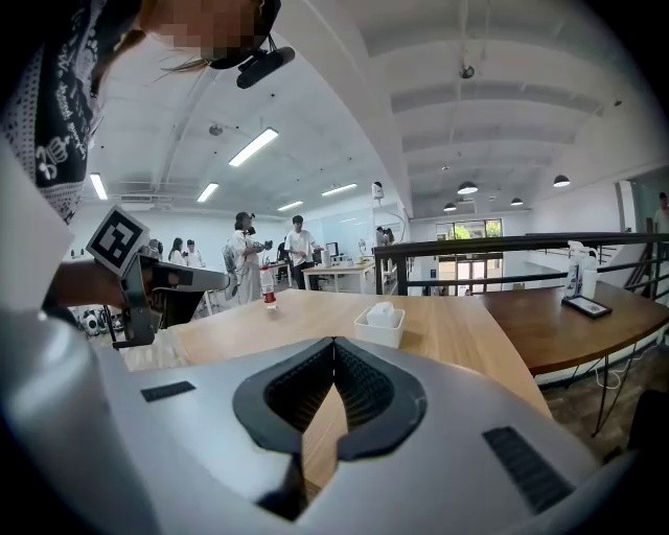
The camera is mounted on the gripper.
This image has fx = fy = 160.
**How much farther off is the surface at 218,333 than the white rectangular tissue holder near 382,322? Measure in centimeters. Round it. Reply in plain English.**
About 9cm.

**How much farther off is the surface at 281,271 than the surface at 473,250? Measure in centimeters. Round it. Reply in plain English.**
About 429cm.

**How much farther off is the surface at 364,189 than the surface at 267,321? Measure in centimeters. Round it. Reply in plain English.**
About 460cm.

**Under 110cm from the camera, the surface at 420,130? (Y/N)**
N

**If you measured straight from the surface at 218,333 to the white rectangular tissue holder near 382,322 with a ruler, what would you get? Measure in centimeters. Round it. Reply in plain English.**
59cm or so.

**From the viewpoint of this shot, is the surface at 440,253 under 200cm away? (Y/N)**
Y

